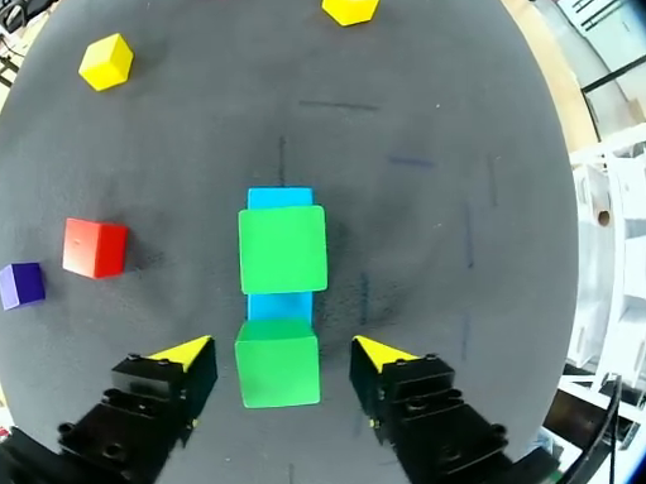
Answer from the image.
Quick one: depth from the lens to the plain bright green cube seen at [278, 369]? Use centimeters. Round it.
About 9 cm from the camera.
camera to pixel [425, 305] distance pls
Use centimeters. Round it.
Roughly 16 cm.
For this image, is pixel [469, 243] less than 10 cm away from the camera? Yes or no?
no
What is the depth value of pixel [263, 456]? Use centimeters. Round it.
Pixel [263, 456] sits about 14 cm away.
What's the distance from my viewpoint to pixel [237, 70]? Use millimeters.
145 mm, roughly.
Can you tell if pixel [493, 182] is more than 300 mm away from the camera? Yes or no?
no
